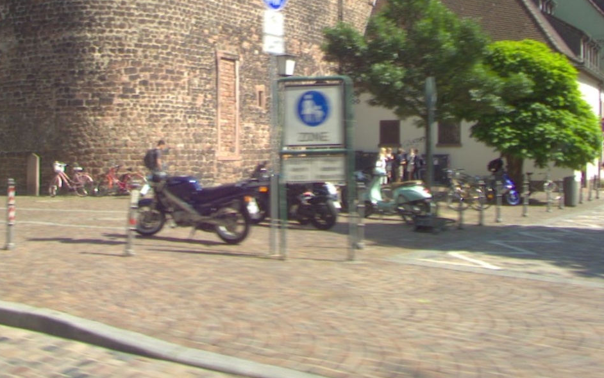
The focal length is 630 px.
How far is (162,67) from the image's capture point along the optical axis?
21339 mm

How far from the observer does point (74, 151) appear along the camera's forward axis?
20.6 meters

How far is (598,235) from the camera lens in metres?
13.3

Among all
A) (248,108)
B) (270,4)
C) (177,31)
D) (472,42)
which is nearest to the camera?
(270,4)

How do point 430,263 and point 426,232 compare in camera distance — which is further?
point 426,232

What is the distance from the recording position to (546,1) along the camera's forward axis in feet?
123

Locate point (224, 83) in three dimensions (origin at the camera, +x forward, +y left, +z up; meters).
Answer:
(24.19, 3.03, 3.93)

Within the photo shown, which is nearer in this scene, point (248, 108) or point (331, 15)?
point (248, 108)

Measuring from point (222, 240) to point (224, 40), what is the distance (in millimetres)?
16083

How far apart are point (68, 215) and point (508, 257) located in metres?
8.93

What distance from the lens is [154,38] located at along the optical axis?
21113 mm

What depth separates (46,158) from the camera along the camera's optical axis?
20897 mm

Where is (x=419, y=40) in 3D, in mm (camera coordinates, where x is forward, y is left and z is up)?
(15995, -2851, 3549)

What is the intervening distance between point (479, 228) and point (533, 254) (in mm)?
3809

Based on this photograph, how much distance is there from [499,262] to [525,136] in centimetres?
1402

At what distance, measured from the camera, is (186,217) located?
920 cm

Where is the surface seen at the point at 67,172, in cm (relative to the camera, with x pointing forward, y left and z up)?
(2062, 801, 52)

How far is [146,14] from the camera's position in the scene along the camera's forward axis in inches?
823

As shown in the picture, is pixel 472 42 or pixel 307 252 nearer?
pixel 307 252

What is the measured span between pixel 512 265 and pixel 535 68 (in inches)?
570

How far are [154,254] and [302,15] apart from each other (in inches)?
904

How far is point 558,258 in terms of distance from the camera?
375 inches

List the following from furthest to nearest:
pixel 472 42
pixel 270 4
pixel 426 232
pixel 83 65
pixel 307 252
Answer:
pixel 83 65
pixel 472 42
pixel 426 232
pixel 307 252
pixel 270 4
